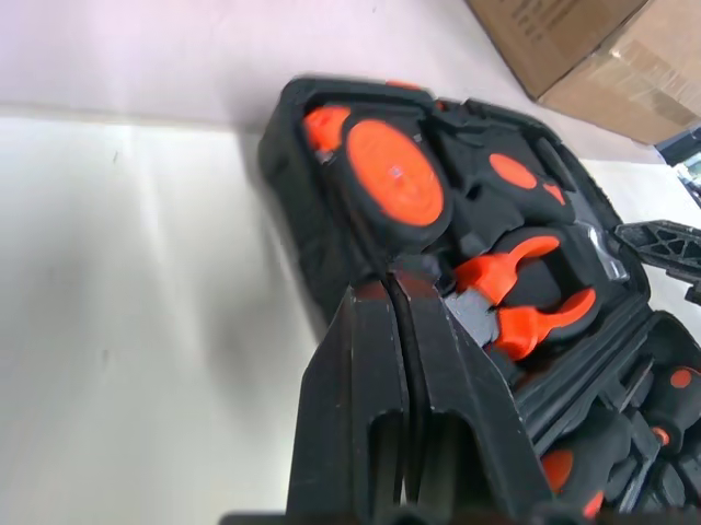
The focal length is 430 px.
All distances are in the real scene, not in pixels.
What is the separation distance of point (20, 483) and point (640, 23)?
18.22 inches

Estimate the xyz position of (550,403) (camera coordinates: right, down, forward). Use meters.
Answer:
(0.068, 0.047, 0.149)

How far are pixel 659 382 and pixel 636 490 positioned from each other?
0.240 ft

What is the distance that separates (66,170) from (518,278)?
0.549 ft

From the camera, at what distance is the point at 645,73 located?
16.53 inches

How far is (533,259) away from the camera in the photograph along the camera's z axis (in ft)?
0.652

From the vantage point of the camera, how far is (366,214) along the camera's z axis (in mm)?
131

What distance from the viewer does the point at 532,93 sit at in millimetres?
410

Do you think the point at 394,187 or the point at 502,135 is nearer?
the point at 394,187

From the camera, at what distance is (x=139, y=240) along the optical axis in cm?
12.9

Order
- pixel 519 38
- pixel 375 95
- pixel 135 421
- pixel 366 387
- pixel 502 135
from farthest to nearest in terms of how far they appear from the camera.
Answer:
pixel 519 38 > pixel 502 135 > pixel 375 95 > pixel 135 421 > pixel 366 387

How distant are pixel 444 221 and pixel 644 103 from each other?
1.557 ft

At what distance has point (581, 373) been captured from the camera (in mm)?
166

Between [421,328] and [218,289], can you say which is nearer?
[421,328]

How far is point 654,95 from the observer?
1.561 feet

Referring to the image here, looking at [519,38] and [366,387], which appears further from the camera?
[519,38]

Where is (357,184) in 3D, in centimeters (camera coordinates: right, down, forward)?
(0.2, -2.5, 13.5)

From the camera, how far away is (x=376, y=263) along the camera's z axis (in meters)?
0.124

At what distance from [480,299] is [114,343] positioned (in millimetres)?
117

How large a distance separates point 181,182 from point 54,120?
0.040 metres

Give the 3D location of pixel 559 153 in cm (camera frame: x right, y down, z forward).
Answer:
(13.3, -7.3, 27.9)

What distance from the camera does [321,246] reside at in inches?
5.27

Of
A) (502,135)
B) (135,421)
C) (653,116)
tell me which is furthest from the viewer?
(653,116)
